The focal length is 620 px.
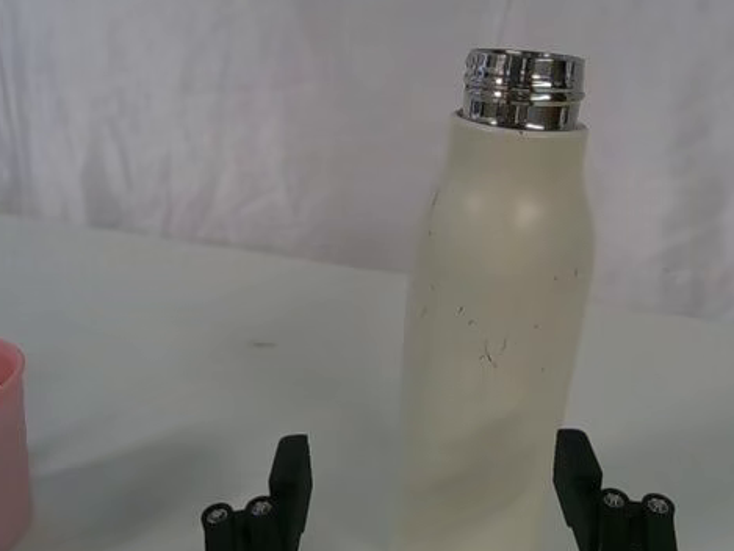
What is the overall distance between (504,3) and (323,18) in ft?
0.561

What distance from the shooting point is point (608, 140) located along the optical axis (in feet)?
1.812

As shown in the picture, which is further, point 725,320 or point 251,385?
point 725,320

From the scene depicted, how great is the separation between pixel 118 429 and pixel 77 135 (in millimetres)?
450

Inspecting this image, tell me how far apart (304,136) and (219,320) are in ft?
0.750

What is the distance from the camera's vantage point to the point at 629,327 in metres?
0.505

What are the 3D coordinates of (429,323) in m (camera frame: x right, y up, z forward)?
(0.022, -0.017, 0.218)

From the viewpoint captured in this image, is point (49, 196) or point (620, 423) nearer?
point (620, 423)

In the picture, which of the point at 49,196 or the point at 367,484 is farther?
the point at 49,196

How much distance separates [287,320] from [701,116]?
40.3 centimetres

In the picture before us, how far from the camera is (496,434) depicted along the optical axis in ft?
0.733

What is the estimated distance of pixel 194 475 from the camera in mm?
339

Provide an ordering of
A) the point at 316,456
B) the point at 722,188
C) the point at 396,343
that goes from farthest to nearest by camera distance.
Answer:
the point at 722,188
the point at 396,343
the point at 316,456

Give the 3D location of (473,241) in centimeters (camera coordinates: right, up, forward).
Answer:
(3.5, 1.1, 19.9)

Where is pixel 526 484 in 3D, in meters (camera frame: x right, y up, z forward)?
(0.062, -0.081, 0.238)

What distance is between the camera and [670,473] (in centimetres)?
34.3

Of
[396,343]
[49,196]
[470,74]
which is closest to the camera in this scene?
[470,74]

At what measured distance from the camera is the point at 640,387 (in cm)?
42.3

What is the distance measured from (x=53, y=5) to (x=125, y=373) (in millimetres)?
448

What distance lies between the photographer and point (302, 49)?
23.49 inches

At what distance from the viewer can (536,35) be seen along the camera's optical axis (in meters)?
0.532

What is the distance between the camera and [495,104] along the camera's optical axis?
0.194m

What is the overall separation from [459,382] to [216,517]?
3.87 inches
